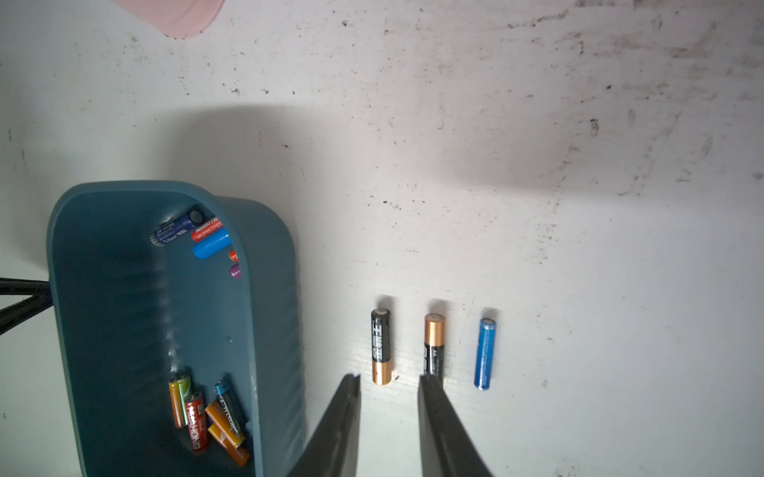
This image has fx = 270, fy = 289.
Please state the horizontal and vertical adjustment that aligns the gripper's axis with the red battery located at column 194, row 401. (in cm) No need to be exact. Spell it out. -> Seventeen centimetres to the left, fourteen centimetres down.
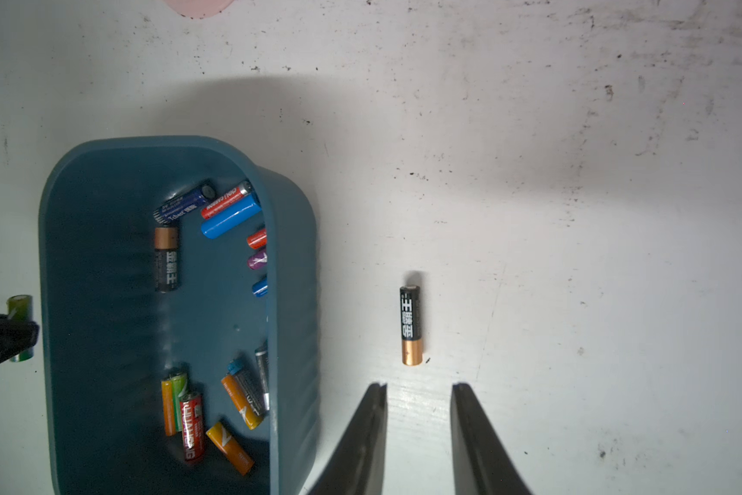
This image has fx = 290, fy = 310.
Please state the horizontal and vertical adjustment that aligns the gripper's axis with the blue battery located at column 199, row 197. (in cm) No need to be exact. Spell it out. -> Sixteen centimetres to the left, two centimetres up.
